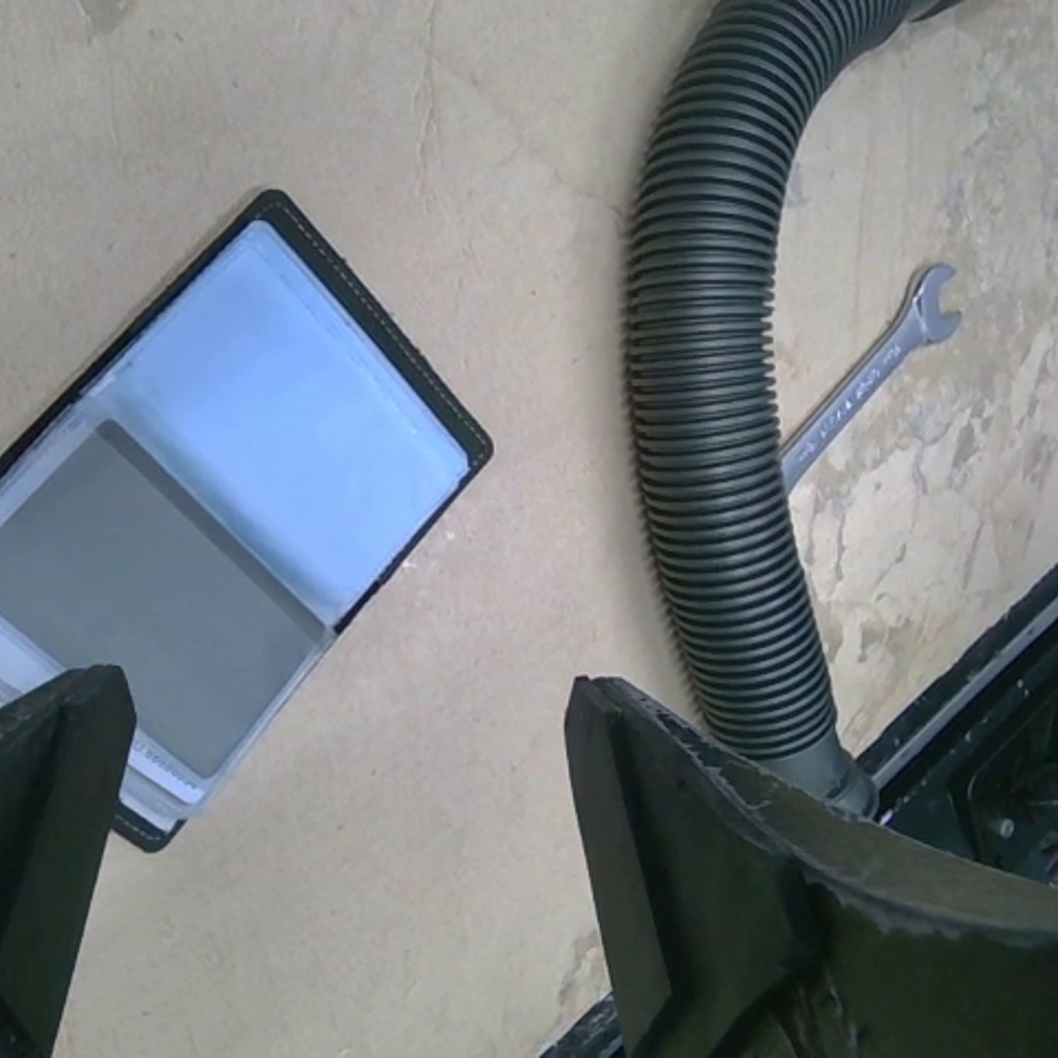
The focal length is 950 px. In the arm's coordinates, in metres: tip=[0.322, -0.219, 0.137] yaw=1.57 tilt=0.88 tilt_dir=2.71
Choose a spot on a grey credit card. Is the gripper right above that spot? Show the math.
Grey credit card: pixel (131, 585)
Spot straight below the gripper: (165, 599)
Gap right in the picture ≈ -0.009 m
Gap up in the picture ≈ 0.004 m
Picture right, in the arm's axes = (cos(yaw), sin(yaw)) = (cos(1.57), sin(1.57)) = (0.001, 1.000)
Picture up, in the arm's axes = (-sin(yaw), cos(yaw)) = (-1.000, 0.001)
Move = gap right × picture right + gap up × picture up = -0.009 × (0.001, 1.000) + 0.004 × (-1.000, 0.001) = (-0.004, -0.009) m
New position = tip + move = (0.322, -0.219) + (-0.004, -0.009) = (0.318, -0.228) m
Distance to move = √((-0.004)² + (-0.009)²) = 0.010 m
Lined up (within 0.02 m)? 0.010 < 0.02, so yes
